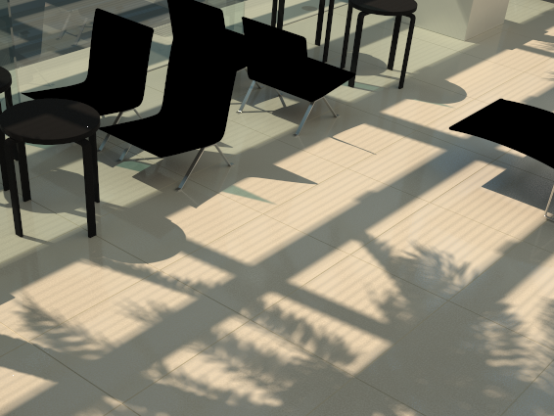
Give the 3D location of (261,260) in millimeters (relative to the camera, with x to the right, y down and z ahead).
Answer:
(-108, 376, 6128)

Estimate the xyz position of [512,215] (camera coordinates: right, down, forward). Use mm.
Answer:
(1879, 77, 7019)

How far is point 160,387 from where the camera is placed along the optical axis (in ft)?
15.9

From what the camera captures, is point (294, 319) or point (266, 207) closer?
point (294, 319)

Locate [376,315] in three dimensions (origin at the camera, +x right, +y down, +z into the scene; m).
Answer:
(0.66, 0.71, 5.65)

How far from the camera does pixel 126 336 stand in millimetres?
5235

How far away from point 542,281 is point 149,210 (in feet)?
9.68

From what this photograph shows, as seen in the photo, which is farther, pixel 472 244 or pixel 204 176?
pixel 204 176

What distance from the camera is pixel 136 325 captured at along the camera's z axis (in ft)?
17.5

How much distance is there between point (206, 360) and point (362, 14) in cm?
480

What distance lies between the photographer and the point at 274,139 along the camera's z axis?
312 inches

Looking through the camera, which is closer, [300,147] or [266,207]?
[266,207]

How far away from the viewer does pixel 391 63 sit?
9.65 metres

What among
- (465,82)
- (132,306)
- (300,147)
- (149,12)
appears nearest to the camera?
(132,306)

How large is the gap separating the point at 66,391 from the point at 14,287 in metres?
1.13

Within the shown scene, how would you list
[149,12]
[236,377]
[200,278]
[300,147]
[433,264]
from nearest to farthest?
[236,377], [200,278], [433,264], [300,147], [149,12]

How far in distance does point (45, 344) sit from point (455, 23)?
7.22 metres

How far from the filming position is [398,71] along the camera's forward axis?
9656mm

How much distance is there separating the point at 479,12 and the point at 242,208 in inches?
206

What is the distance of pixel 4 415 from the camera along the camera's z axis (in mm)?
4519

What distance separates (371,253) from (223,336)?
5.01 feet

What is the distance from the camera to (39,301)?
548 centimetres

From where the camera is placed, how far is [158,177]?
280 inches
